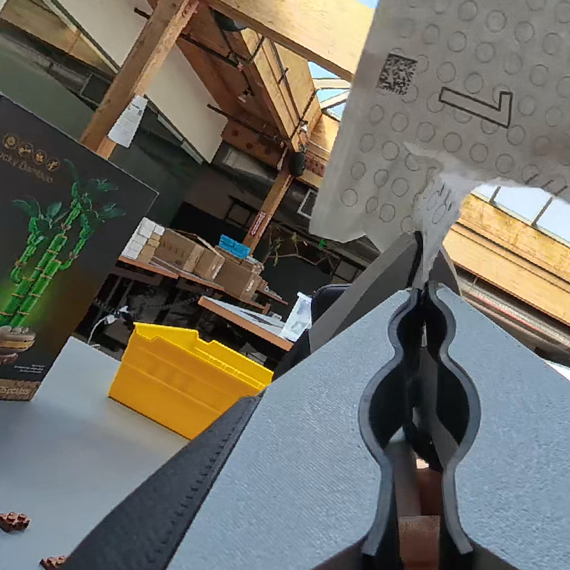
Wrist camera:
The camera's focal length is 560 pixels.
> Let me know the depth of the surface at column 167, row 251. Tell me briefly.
Depth: 205.6 inches.
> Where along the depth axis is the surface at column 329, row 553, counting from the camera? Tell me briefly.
Roughly 2.6 inches.
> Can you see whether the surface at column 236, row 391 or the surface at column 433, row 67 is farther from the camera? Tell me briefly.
Farther: the surface at column 236, row 391
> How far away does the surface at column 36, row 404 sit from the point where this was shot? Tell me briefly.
Somewhere near 26.4 inches.
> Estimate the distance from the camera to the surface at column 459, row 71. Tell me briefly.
About 6.7 inches from the camera.
